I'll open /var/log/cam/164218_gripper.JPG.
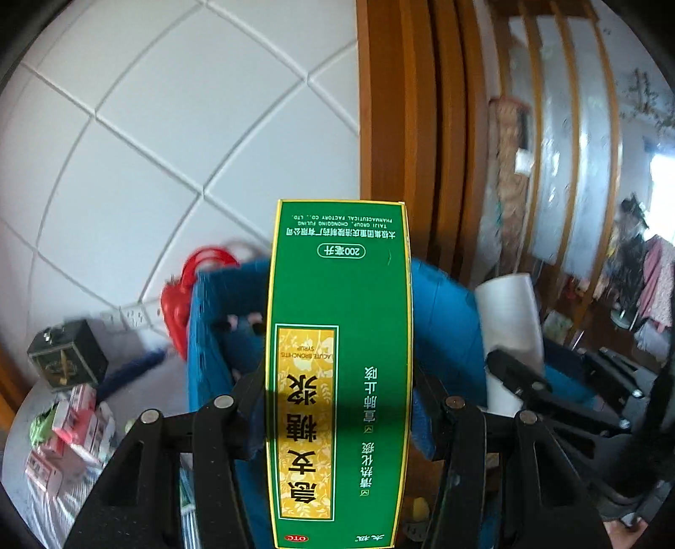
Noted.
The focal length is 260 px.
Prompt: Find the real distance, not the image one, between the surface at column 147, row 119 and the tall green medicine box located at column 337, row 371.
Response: 719 mm

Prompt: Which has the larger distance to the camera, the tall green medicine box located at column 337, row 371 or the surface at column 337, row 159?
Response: the surface at column 337, row 159

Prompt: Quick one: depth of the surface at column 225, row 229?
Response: 637 mm

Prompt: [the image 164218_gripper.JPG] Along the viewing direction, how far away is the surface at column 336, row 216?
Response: 103 mm

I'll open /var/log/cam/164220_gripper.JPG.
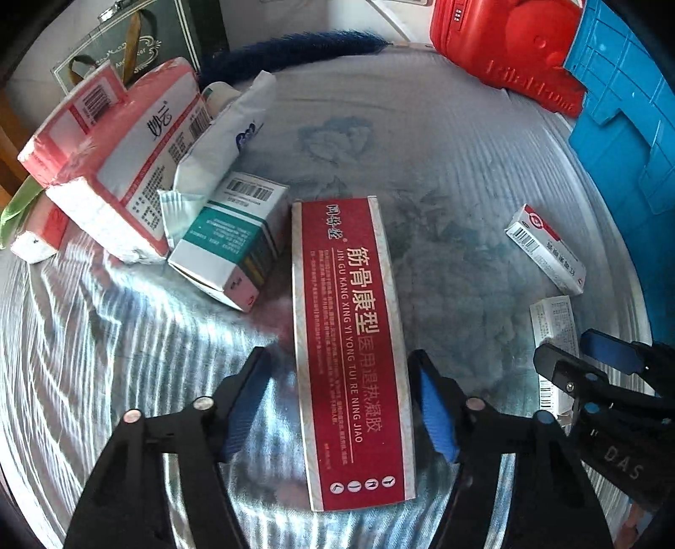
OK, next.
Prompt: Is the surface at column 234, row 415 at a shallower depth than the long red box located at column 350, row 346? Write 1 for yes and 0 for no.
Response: 1

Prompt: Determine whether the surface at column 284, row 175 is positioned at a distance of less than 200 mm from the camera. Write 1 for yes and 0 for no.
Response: 1

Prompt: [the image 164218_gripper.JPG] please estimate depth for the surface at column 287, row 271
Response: 97 mm

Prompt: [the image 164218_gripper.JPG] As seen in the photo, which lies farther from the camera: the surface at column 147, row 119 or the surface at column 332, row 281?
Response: the surface at column 147, row 119

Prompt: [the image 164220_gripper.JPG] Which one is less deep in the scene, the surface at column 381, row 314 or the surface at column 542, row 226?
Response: the surface at column 381, row 314

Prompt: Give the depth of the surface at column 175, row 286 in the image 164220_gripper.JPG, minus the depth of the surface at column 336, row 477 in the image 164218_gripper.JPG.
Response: 51 mm

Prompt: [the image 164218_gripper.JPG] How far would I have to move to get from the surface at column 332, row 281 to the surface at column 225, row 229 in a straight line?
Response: 634 mm

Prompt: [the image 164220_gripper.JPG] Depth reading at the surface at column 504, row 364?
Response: 120 mm

